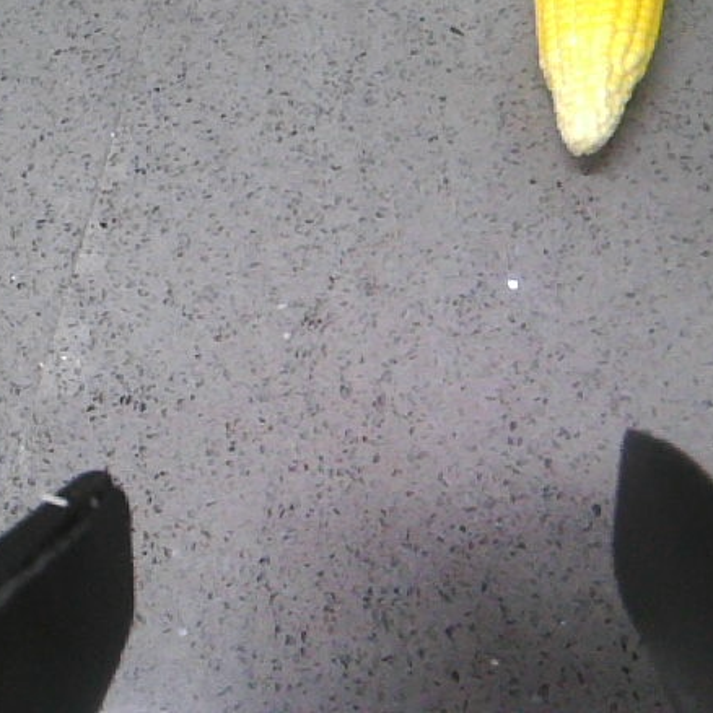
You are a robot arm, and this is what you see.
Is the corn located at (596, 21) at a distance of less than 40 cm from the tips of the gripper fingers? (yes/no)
yes
